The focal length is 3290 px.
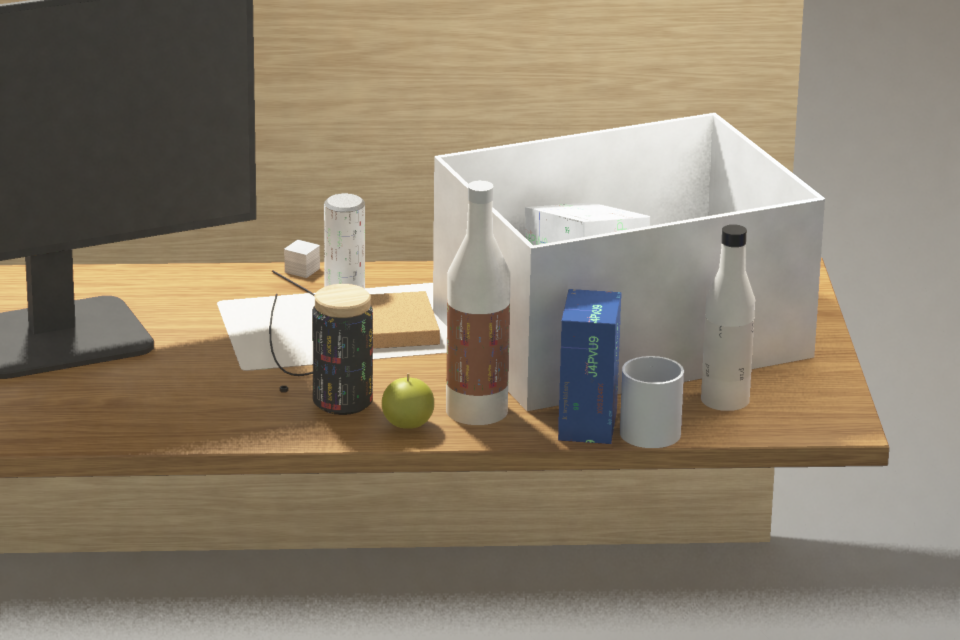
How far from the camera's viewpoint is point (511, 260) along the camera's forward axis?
13.128 feet

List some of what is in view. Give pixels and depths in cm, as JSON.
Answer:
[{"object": "mug", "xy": [651, 402], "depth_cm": 392.9}, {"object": "jar", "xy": [342, 349], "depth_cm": 397.5}]

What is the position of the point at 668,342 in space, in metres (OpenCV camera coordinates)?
(0.234, 0.028, 4.078)

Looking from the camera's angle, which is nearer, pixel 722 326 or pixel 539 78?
pixel 722 326

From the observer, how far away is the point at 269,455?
3.929m

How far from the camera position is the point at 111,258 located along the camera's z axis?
4.777 meters

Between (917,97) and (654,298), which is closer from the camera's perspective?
(654,298)

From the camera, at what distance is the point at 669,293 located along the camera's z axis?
159.36 inches

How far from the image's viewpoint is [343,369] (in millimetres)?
3987

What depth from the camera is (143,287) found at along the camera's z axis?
14.230 ft

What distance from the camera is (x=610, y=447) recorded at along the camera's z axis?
155.74 inches

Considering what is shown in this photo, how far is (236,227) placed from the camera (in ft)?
15.639

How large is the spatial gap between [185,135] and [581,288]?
552 mm

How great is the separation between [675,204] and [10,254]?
884 millimetres

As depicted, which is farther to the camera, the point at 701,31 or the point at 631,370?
the point at 701,31

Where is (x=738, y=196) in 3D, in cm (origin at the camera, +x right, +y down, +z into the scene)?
(33.7, -16.1, 429.3)

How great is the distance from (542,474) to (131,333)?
974 millimetres

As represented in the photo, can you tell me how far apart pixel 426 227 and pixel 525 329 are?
812 mm
